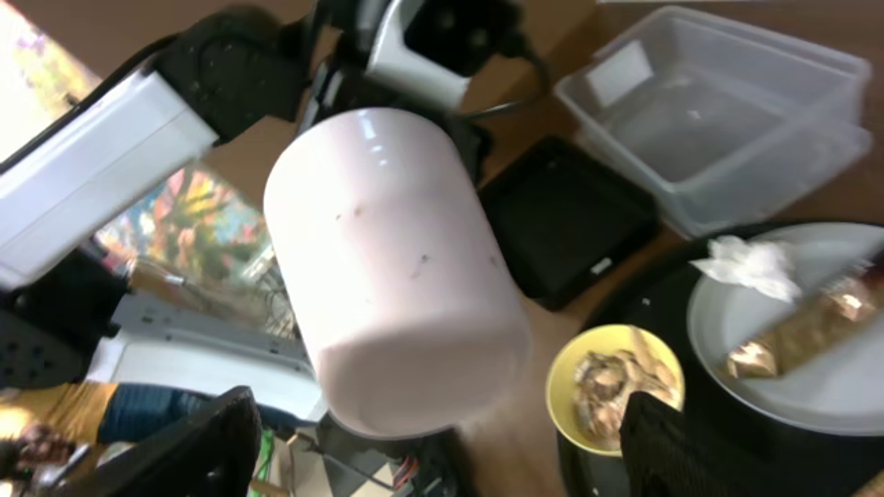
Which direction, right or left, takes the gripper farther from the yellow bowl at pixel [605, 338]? Left.
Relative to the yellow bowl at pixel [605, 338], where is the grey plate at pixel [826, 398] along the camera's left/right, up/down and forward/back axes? 5.1 in right, 0.9 in down, 4.1 in back.
